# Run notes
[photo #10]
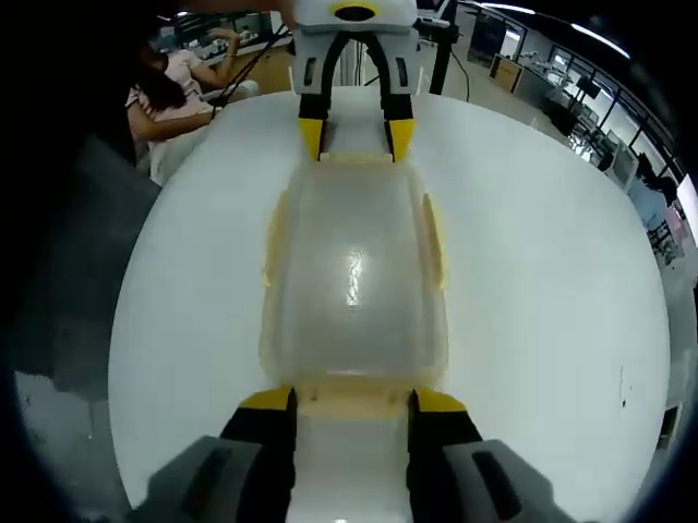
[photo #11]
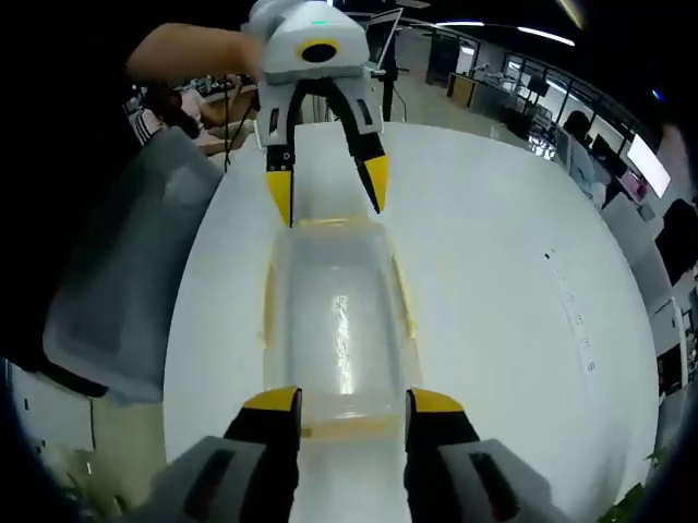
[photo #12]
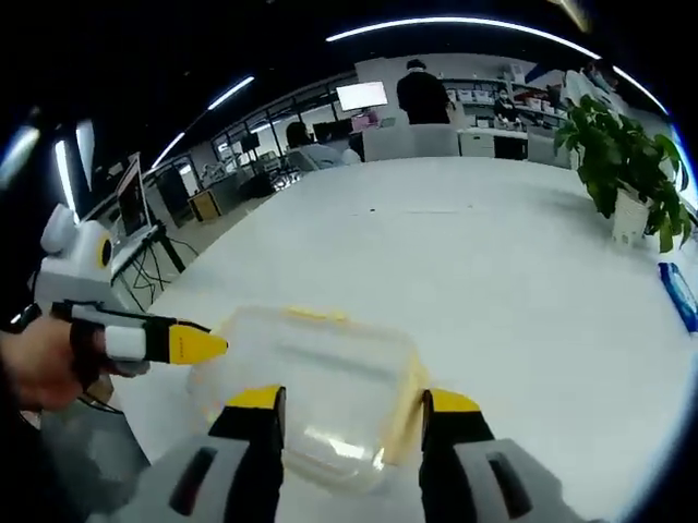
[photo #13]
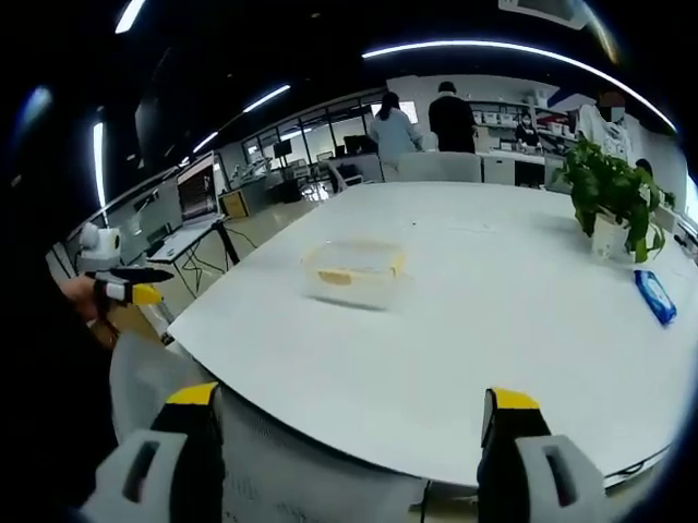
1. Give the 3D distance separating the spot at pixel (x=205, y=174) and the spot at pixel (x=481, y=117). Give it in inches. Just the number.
179.4
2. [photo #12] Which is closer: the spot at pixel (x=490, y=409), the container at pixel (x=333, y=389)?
spot at pixel (x=490, y=409)
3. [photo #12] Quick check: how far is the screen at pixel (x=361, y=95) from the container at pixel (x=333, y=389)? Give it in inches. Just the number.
119.4
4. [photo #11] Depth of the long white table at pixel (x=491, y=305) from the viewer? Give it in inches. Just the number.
9.8
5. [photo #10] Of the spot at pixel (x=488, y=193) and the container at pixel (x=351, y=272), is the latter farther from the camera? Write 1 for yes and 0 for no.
0
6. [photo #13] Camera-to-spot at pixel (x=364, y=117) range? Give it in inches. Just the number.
165.7
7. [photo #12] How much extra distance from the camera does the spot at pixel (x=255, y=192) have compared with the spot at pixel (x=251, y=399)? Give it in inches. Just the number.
174.4
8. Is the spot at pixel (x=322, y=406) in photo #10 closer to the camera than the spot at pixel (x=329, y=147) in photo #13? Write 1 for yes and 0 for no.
1
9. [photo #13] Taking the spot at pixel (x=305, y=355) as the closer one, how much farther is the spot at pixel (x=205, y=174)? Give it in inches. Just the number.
12.1
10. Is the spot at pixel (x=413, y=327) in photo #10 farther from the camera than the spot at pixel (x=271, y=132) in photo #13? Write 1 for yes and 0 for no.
0
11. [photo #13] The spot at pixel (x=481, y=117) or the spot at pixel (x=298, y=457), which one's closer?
spot at pixel (x=298, y=457)
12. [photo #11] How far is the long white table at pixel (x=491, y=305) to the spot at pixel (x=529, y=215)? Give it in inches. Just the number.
10.9
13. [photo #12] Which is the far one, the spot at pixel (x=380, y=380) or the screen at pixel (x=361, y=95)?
screen at pixel (x=361, y=95)
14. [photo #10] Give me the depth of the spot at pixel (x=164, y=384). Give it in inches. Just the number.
4.6
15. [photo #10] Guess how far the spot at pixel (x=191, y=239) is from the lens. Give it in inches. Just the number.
6.5
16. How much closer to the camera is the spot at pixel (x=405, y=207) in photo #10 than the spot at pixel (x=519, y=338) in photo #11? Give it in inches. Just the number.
2.1
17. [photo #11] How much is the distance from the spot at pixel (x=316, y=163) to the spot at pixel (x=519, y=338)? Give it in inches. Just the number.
17.4
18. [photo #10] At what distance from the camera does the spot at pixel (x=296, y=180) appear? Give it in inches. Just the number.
7.3
